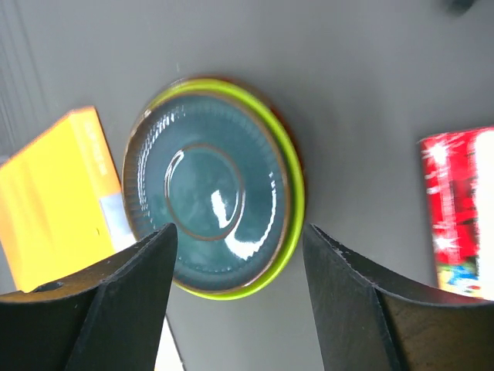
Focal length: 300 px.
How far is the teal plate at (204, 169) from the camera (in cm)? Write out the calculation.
Physical size ≈ 13.9 cm
Edge pixels: (194, 92), (220, 292)
Apparent size = sqrt((220 - 194)^2 + (292 - 92)^2) = 202 px
Distance from the camera = focal length * physical size / apparent size = 300 * 13.9 / 202 = 20.6 cm
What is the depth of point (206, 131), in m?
0.207
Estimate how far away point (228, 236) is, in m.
0.211
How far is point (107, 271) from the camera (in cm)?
8.6
